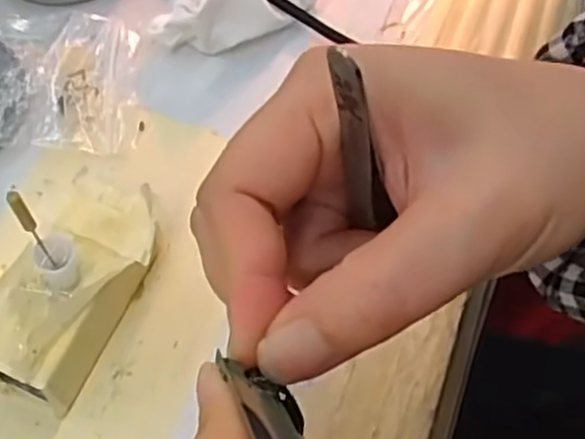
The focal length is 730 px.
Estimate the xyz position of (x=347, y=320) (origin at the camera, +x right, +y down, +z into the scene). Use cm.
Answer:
(1.2, 2.2, 15.8)

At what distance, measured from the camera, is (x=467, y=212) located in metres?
0.161

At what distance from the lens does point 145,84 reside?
334 millimetres

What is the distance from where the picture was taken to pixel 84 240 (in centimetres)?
25.9

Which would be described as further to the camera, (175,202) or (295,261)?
(175,202)

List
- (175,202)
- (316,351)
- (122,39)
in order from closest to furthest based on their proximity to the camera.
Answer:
(316,351) → (175,202) → (122,39)

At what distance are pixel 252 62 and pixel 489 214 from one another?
0.700 feet

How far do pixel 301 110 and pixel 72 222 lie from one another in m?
0.127

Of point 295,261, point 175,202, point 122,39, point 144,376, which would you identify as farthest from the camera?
point 122,39

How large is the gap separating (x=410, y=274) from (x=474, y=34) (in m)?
0.228

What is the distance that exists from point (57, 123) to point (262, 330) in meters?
0.193

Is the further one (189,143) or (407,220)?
(189,143)

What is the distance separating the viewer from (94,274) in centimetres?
25.4

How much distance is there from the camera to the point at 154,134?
1.068 ft

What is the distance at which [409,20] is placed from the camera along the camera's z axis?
36.6 centimetres

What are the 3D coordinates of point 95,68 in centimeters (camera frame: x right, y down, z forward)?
(-9.3, -7.1, 33.6)

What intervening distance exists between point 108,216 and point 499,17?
21.4 cm

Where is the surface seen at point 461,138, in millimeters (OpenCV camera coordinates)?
(38, -18, 170)

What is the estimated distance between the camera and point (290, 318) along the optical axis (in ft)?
0.532

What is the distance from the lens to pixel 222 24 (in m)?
0.342

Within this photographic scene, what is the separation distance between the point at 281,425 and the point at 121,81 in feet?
0.741

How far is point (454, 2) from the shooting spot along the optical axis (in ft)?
1.206

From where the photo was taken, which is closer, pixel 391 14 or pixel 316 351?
pixel 316 351
